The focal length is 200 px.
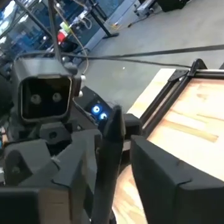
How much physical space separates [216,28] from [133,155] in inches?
105.01

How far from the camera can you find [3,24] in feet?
13.41

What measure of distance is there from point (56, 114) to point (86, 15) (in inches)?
182.75

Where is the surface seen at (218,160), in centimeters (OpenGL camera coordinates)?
(24.9, -11.5, -50.0)

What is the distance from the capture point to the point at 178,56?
2.46 m

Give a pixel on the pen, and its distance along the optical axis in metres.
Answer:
[109,146], 0.094 metres

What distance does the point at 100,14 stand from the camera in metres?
4.65

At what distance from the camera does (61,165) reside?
7.0 centimetres

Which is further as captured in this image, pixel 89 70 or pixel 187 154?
pixel 89 70

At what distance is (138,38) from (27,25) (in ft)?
8.18

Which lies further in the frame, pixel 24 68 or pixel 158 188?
pixel 24 68

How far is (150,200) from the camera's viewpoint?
0.272ft

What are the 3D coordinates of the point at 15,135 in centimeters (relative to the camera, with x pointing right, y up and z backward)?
(-8.3, -2.0, -16.7)

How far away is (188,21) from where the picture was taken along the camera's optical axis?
2.83 m

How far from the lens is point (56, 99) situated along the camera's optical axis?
0.17 m

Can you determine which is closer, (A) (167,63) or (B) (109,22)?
(A) (167,63)

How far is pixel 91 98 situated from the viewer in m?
1.99

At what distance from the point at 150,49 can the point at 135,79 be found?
0.62 metres
